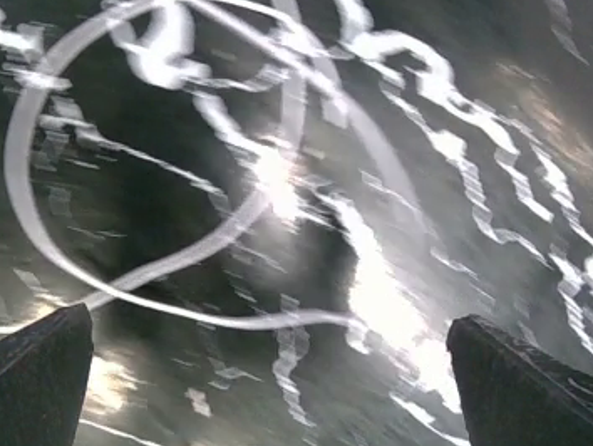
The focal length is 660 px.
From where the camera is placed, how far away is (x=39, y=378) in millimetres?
115

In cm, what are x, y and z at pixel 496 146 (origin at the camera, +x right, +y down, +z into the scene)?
(6.4, -2.4, 21.1)

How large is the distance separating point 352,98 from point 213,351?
90mm

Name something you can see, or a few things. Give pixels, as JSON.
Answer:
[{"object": "white cable", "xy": [19, 151]}]

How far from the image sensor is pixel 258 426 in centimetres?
21.0

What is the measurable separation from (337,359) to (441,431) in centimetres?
4.5

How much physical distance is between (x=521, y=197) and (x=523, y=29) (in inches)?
2.08

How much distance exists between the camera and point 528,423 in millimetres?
105

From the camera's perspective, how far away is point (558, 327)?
0.723 feet

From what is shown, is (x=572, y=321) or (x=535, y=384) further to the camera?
(x=572, y=321)

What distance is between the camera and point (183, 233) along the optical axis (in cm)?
20.1

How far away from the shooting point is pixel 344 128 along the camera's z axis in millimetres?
204

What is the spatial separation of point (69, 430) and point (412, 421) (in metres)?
0.123

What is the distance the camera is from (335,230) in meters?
0.207

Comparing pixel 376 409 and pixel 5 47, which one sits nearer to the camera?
pixel 5 47

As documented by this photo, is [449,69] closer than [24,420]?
No

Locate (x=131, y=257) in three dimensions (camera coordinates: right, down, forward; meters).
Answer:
(-0.051, 0.011, 0.200)

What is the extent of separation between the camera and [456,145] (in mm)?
209
